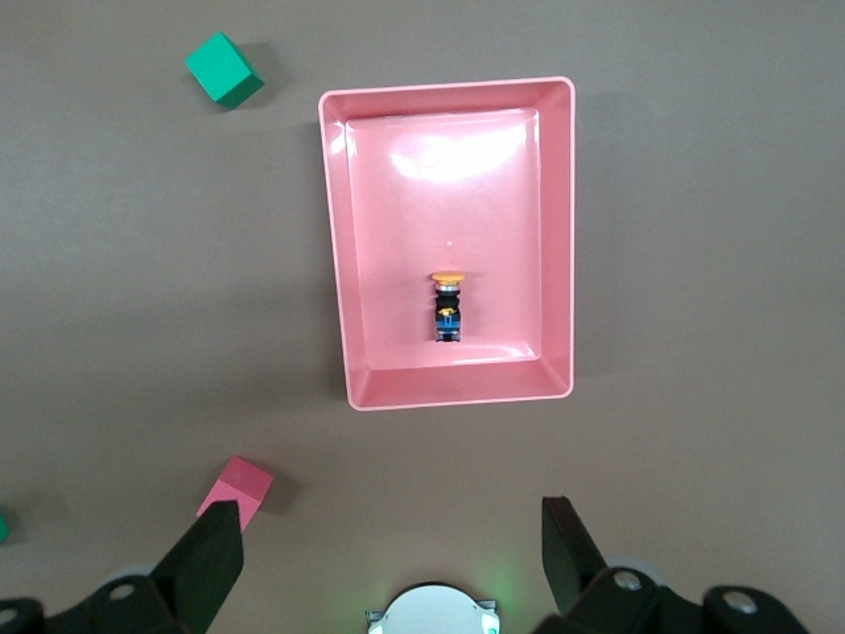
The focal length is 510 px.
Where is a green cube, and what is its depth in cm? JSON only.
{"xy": [218, 65], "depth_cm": 51.2}
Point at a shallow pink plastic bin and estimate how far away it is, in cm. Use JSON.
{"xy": [450, 177], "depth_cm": 58.8}
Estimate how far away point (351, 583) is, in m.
0.725
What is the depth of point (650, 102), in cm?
57.0
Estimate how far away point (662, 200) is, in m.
0.597
